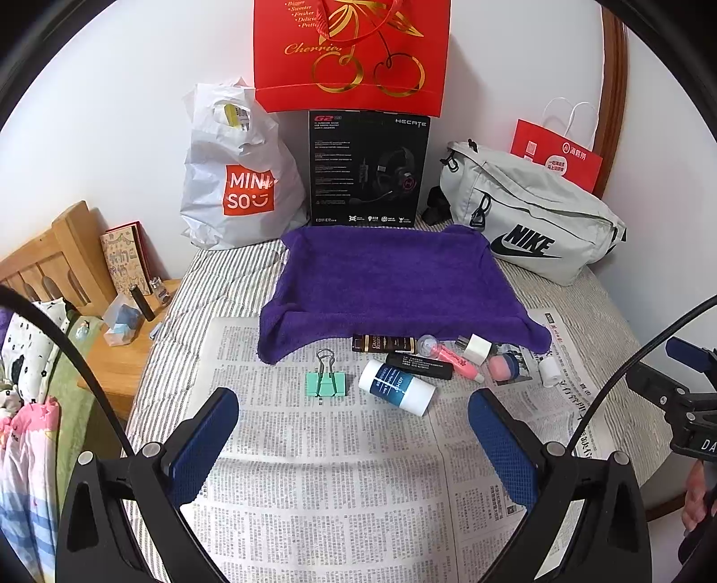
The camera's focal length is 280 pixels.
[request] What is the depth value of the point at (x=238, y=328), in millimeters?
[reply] 343 mm.
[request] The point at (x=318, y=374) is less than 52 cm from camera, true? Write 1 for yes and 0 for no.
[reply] 1
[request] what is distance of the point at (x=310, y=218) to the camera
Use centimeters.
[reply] 52.7 cm.
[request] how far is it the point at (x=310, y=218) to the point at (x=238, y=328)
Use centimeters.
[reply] 28.6 cm.
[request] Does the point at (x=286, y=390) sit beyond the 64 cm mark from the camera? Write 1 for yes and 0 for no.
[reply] 0
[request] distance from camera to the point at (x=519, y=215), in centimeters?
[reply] 40.7 cm.
